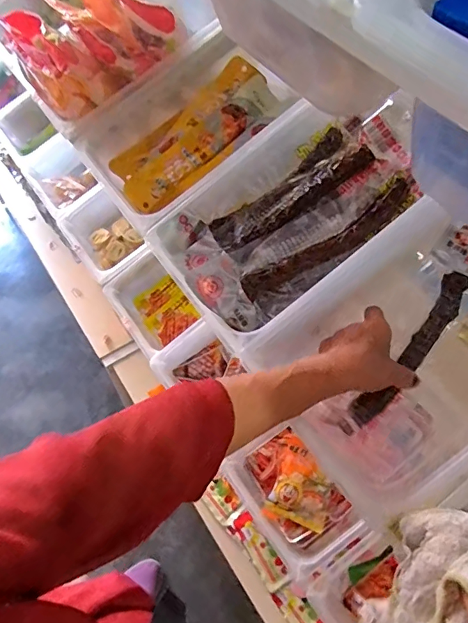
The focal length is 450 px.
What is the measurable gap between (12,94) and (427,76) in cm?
116.2

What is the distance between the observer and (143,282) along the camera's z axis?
0.874 meters

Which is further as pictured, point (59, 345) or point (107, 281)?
point (59, 345)

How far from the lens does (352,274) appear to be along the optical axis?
0.452 metres

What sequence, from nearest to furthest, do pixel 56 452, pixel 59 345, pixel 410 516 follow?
1. pixel 56 452
2. pixel 410 516
3. pixel 59 345

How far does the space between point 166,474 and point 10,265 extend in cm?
148.6

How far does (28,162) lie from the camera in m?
0.999

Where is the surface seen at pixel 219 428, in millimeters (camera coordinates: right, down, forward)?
(-10, 85, 326)

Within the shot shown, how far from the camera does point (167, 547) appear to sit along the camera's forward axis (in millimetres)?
1128

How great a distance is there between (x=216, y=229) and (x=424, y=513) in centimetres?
34.8

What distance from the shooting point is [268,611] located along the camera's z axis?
0.834 meters

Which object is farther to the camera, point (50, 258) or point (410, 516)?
point (50, 258)

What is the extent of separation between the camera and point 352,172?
1.611ft

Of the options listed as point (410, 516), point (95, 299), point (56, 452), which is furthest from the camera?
point (95, 299)

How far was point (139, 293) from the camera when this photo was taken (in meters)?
0.889

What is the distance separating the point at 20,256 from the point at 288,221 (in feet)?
4.494

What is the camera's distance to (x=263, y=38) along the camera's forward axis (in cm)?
29.2

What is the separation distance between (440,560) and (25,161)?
3.433 ft

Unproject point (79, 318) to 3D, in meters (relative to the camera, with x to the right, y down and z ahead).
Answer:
(-0.386, 0.018, 1.128)

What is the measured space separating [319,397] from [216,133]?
1.267 ft

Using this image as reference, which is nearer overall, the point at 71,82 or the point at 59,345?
the point at 71,82

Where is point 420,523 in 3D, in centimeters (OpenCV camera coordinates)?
(13.5, 15.3, 32.7)

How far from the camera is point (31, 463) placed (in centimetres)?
25.6
